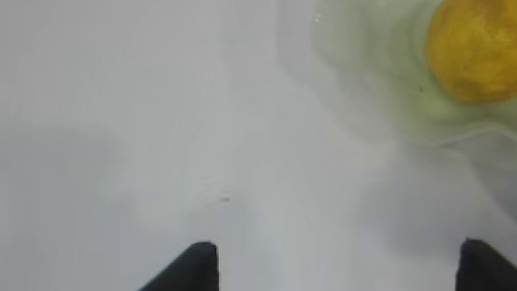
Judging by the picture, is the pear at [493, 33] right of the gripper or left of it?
right
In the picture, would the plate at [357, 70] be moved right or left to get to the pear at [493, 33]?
right
